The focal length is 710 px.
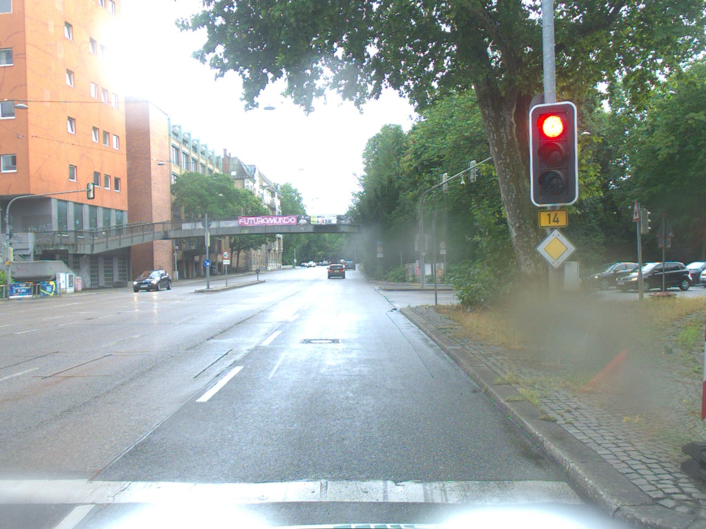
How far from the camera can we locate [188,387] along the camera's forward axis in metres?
9.22

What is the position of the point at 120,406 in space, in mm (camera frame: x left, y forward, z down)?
(2566, 7858, 1495)

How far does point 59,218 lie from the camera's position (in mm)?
59137

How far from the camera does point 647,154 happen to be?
60.4m

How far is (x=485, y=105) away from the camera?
2302 centimetres

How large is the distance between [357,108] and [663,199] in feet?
133

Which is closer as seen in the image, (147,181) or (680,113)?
(680,113)

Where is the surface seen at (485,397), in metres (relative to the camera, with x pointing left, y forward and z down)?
(-1.56, 8.40, 1.50)

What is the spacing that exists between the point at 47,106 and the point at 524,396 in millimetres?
58323

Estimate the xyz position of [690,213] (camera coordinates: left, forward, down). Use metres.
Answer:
(-27.14, 57.31, -3.90)

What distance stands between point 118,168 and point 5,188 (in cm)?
1560

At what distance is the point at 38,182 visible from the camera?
184 ft

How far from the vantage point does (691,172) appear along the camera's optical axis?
180 feet

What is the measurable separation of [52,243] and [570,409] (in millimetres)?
57802

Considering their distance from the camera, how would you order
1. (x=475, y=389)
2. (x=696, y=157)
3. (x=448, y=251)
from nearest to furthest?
(x=475, y=389), (x=448, y=251), (x=696, y=157)

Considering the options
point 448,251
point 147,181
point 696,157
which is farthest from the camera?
point 147,181

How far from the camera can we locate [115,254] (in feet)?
227

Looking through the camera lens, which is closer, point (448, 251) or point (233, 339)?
point (233, 339)

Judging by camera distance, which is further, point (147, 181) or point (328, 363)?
point (147, 181)

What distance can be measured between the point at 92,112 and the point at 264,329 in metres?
54.8

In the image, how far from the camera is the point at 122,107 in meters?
71.7

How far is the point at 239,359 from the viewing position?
11677mm

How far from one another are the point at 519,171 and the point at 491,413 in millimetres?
16027
